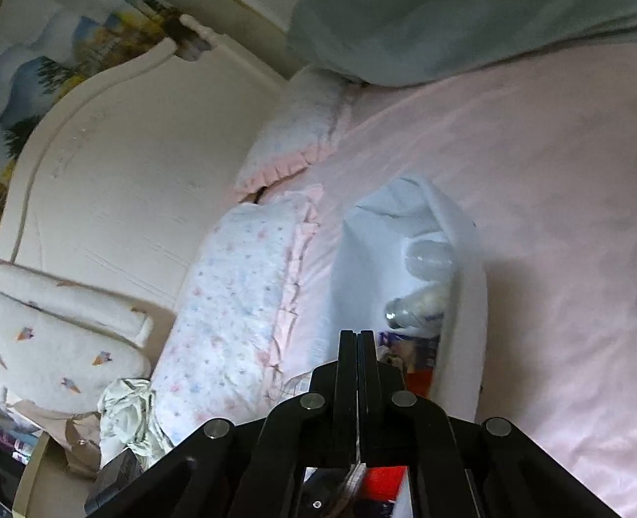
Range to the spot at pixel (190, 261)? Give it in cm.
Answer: 80.1 centimeters.
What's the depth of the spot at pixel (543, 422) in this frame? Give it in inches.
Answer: 6.2 inches.
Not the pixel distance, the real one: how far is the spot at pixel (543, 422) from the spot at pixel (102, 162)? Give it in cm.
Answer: 100.2 centimeters.
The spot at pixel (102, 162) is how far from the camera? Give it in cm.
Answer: 65.9 centimeters.
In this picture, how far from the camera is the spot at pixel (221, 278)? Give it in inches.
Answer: 23.6 inches.
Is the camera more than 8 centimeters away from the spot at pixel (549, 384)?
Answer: Yes.
